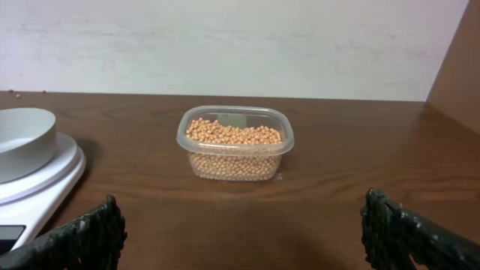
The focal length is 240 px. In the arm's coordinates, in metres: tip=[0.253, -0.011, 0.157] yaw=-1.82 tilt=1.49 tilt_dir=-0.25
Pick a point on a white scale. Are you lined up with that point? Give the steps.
White scale: at (34, 193)
Spot straight below the gripper: below the image
Gap right in the image: about -0.235 m
Gap up in the image: about 0.144 m
Image right, in the arm's axes = (cos(yaw), sin(yaw)) = (cos(-1.82), sin(-1.82)) = (-0.247, -0.969)
Image up, in the arm's axes = (-sin(yaw), cos(yaw)) = (0.969, -0.247)
Move = gap right * image right + gap up * image up = -0.235 * (-0.247, -0.969) + 0.144 * (0.969, -0.247) = (0.198, 0.192) m
Goal = tip + move = (0.253, -0.011) + (0.198, 0.192) = (0.451, 0.181) m
Distance to move = sqrt(0.198^2 + 0.192^2) = 0.276 m
Lined up (within 0.02 m)? 0.276 >= 0.02, so no
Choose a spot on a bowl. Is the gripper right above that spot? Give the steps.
Bowl: at (27, 123)
Spot straight below the gripper: below the image
Gap right in the image: about -0.291 m
Gap up in the image: about 0.229 m
Image right, in the arm's axes = (cos(yaw), sin(yaw)) = (cos(-1.82), sin(-1.82)) = (-0.247, -0.969)
Image up, in the arm's axes = (-sin(yaw), cos(yaw)) = (0.969, -0.247)
Move = gap right * image right + gap up * image up = -0.291 * (-0.247, -0.969) + 0.229 * (0.969, -0.247) = (0.294, 0.225) m
Goal = tip + move = (0.253, -0.011) + (0.294, 0.225) = (0.547, 0.214) m
Distance to move = sqrt(0.294^2 + 0.225^2) = 0.370 m
Lined up (within 0.02 m)? 0.370 >= 0.02, so no
